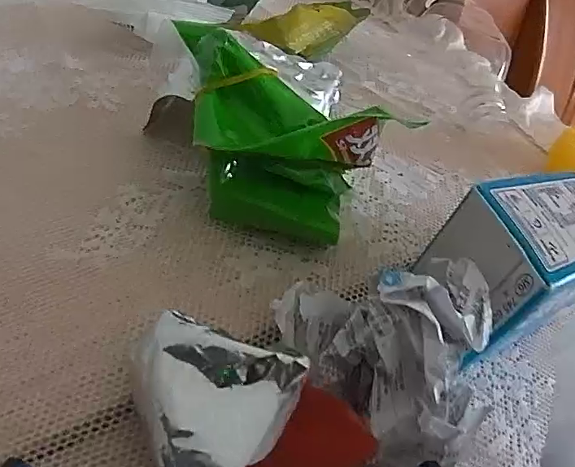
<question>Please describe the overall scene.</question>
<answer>The photo shows a cluttered table covered with a pale lace-patterned cloth. Various packets and wrappers, a piece of crumpled printed material and a carton are scattered across it. Clear plastic lies toward the back, and part of a brown wooden object is visible at the upper right.</answer>
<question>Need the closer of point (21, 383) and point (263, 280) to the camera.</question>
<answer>point (21, 383)</answer>
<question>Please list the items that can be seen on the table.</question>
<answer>Green packet, yellow packet, silver wrapper, crumpled paper, blue-and-white box, red object, clear plastic, lace tablecloth</answer>
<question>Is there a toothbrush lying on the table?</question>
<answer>No, there is no toothbrush in view.</answer>
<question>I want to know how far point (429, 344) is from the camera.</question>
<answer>12.1 cm</answer>
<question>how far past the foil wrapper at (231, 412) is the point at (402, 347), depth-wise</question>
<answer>2.0 cm</answer>
